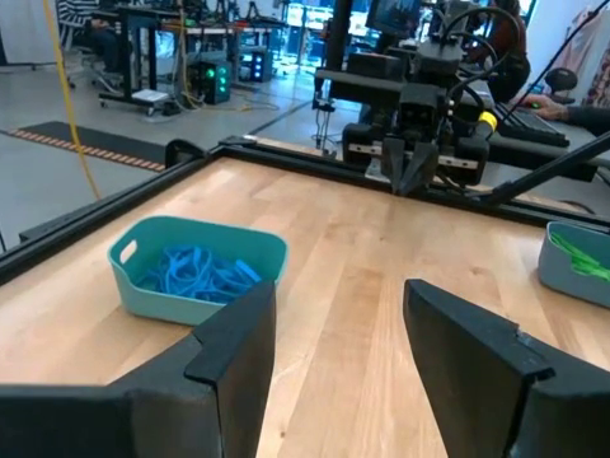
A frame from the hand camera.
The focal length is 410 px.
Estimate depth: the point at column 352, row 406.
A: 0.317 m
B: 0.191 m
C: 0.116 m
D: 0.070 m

A

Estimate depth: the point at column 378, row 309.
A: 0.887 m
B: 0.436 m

B

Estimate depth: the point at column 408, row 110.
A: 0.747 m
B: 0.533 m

B

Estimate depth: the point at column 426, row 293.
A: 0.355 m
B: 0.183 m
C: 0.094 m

C

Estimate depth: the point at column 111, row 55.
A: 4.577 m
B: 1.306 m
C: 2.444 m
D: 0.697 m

A

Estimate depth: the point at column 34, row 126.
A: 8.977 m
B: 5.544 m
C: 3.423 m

C

